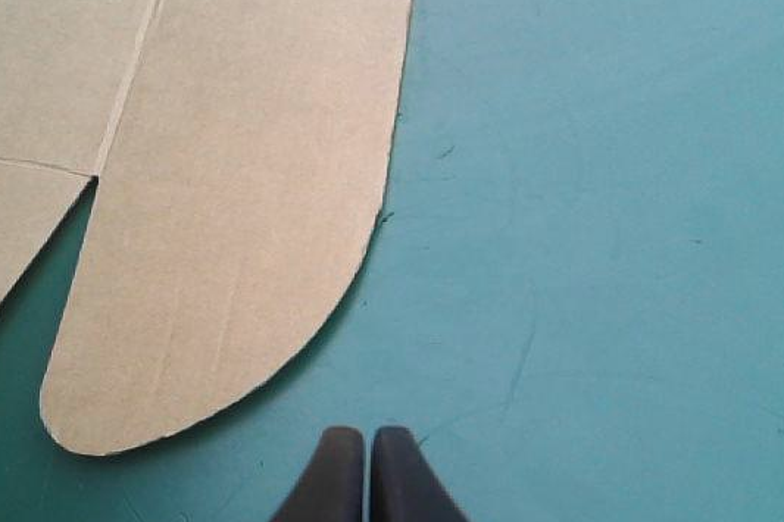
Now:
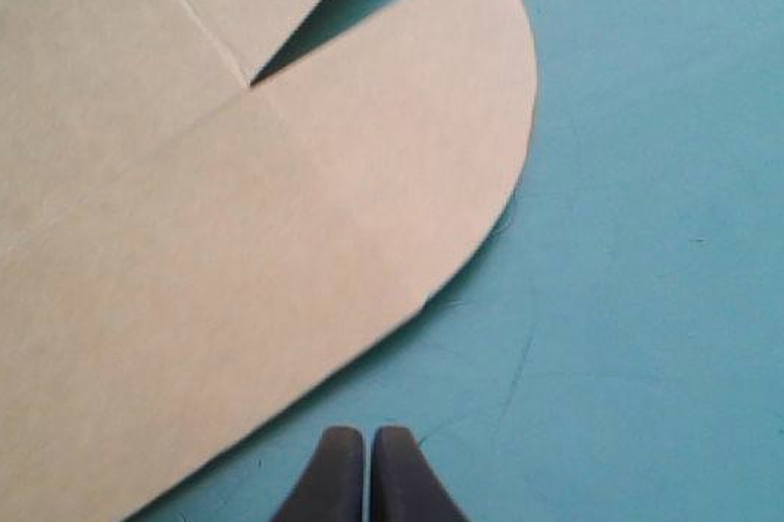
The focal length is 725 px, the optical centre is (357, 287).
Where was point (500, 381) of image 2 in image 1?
[500, 381]
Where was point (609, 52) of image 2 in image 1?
[610, 53]
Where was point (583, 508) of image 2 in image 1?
[582, 507]
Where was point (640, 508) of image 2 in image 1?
[639, 507]
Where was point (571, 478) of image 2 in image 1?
[570, 478]
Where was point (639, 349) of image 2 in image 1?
[638, 349]
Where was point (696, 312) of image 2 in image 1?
[696, 312]
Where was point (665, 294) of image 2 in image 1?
[665, 295]
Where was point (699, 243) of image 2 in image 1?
[699, 244]
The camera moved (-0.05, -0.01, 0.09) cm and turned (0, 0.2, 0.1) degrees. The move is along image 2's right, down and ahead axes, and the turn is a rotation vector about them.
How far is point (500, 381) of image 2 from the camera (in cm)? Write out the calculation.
Match in image 1: (500, 381)
Lens distortion: small
With the camera's turn undone = (500, 381) rotated by (0, -0.2, -0.1) degrees = (498, 381)
Parallax in x = 498 - 500 = -2 px, too small to triangulate
Depth ≈ 19.8 cm
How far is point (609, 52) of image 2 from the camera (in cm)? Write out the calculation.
Match in image 1: (610, 53)
Lens distortion: small
With the camera's turn undone = (610, 53) rotated by (0, -0.2, -0.1) degrees = (607, 53)
Parallax in x = 607 - 609 = -2 px, too small to triangulate
Depth ≈ 24.4 cm
